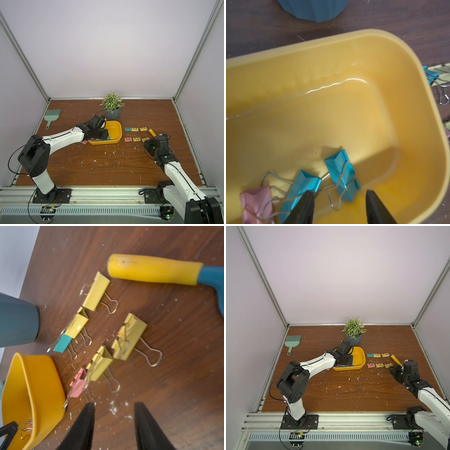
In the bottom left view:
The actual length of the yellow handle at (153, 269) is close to 3.8 inches.
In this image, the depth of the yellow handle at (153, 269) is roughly 5.0 inches.
